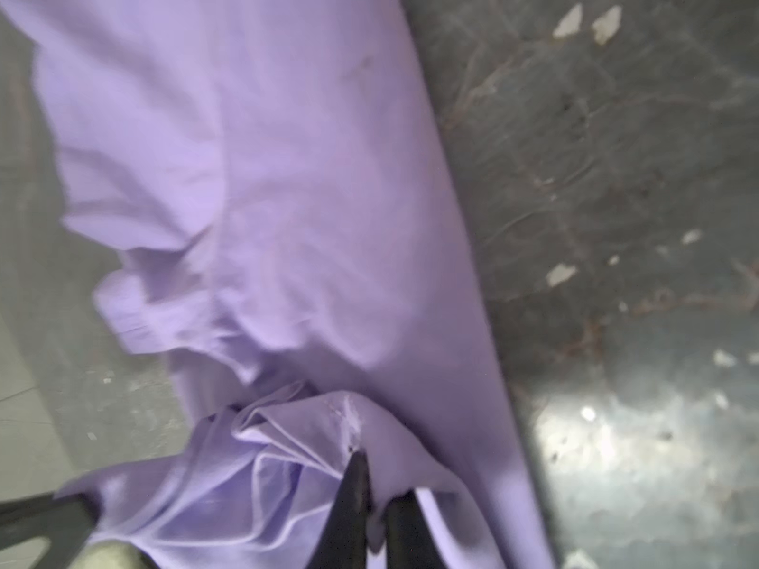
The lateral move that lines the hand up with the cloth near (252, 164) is 4.2 cm left.
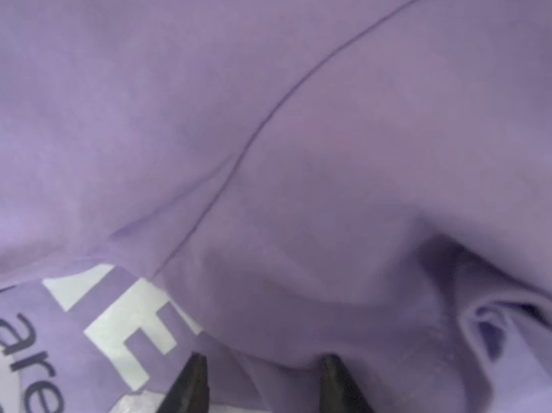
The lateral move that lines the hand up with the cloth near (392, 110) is 3.6 cm right.
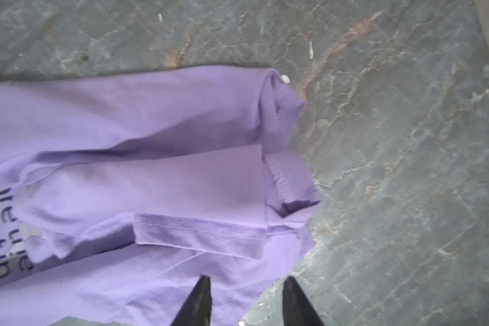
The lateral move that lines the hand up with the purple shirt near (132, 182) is 7.7 cm left.
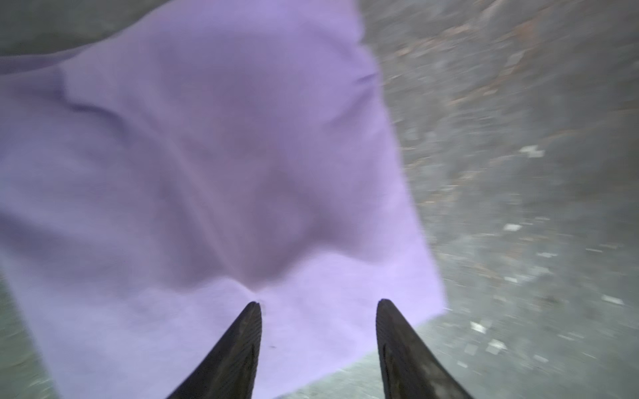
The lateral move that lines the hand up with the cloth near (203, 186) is 6.7 cm left.
